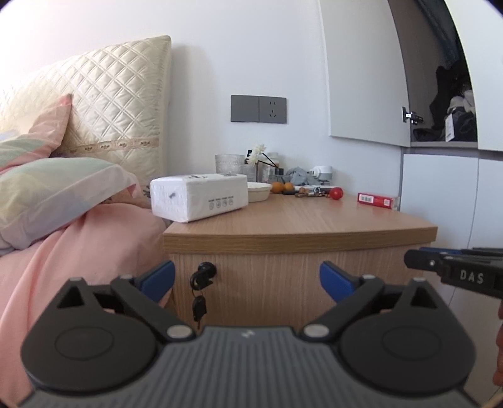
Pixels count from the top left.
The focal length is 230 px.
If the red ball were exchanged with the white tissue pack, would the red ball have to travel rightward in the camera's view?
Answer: no
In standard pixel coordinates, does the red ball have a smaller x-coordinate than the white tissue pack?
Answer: no
